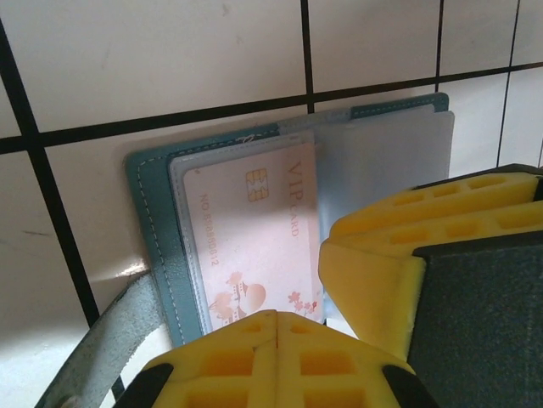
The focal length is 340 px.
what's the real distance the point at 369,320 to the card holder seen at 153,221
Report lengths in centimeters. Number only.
7.2
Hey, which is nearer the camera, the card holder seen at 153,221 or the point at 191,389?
point at 191,389
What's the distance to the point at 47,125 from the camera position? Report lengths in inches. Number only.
3.5
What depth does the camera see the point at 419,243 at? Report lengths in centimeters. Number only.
8.1
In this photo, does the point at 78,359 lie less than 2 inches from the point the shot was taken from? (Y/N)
N
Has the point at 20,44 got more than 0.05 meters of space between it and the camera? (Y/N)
Y
